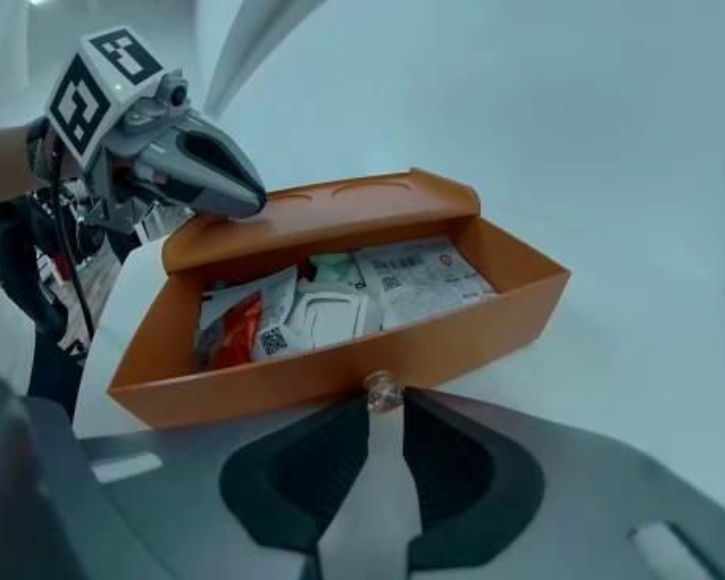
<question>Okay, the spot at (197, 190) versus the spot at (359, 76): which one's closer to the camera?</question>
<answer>the spot at (197, 190)</answer>
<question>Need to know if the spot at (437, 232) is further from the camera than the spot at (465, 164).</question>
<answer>no</answer>
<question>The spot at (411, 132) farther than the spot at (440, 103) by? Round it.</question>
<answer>9 cm</answer>
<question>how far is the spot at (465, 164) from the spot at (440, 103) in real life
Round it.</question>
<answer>13 cm</answer>
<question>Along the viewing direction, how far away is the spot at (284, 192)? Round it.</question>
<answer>25 cm</answer>
